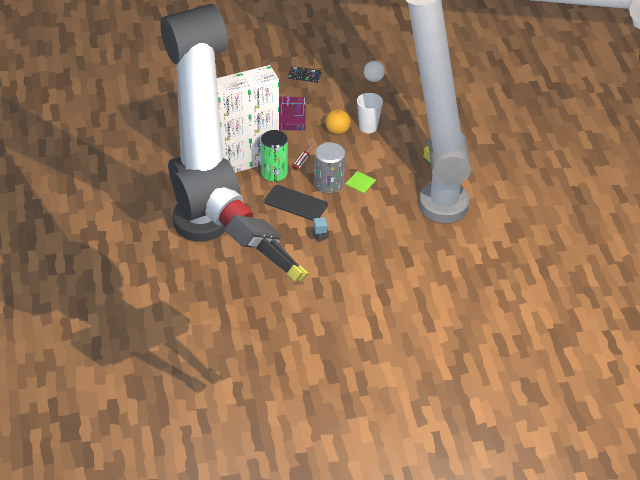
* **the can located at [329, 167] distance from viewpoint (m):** 3.3
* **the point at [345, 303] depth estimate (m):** 3.2
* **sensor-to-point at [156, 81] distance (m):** 3.7
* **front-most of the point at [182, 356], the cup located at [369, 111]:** point at [182, 356]
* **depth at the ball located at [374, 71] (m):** 3.7
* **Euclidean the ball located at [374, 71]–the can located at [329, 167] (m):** 0.5
